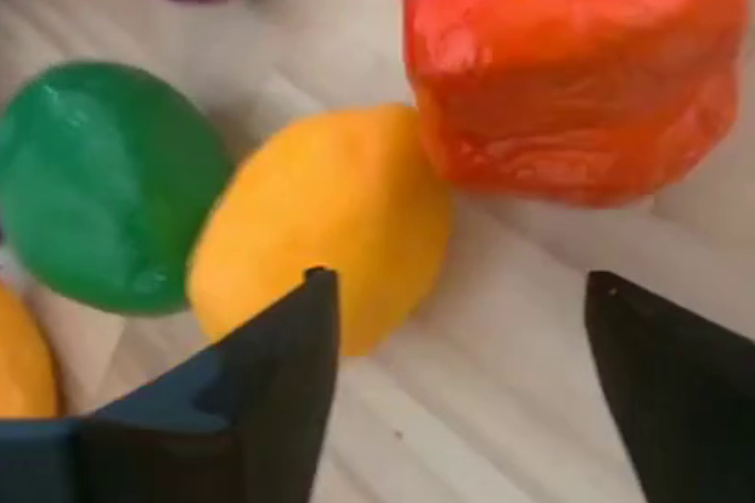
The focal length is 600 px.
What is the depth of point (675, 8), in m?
0.075
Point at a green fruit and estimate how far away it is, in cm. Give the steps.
Location: (111, 166)
Edge pixels: (63, 292), (141, 70)
Size in pixels = √((141 − 63)² + (292 − 70)²) = 235 px
Physical size ≈ 6.8 cm
Distance = focal length × physical size / size in pixels = 600 × 6.8 / 235 = 17.4 cm
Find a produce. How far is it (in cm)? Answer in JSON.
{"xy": [335, 202], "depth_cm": 12.9}
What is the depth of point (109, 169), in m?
0.159
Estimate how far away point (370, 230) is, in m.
0.129
